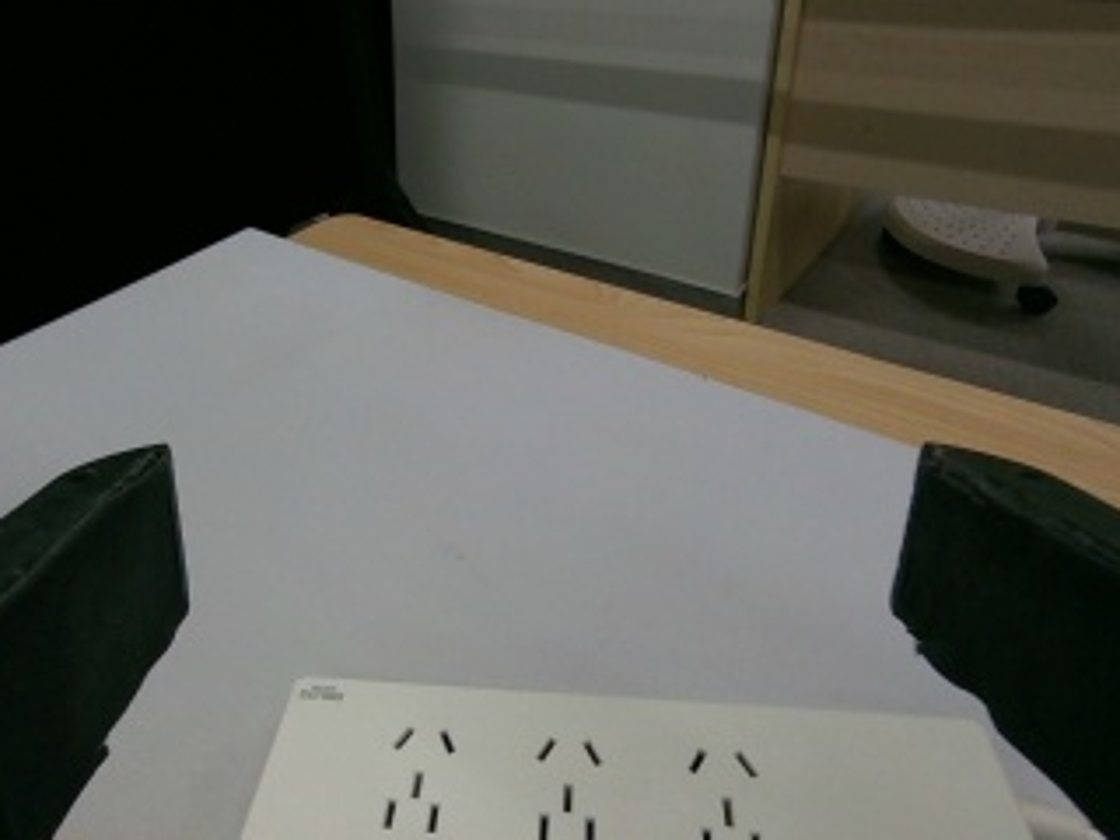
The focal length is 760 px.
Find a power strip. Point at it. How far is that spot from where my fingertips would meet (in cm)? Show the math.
Where the fingertips would meet: pixel (531, 463), depth ≈ 11.2 cm
Power strip: pixel (449, 761), depth ≈ 22.6 cm
Ahead = object depth − fingertip depth = 22.6 − 11.2 = 11.4 cm
Right of the fingertips ≈ -1.5 cm
Down from the fingertips ≈ 9.6 cm
Distance = √(ahead² + right² + down²) = √(11.4² + (-1.5)² + 9.6²) = 15.0 cm
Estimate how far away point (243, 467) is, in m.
0.384
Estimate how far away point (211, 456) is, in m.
0.393
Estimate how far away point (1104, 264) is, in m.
1.615
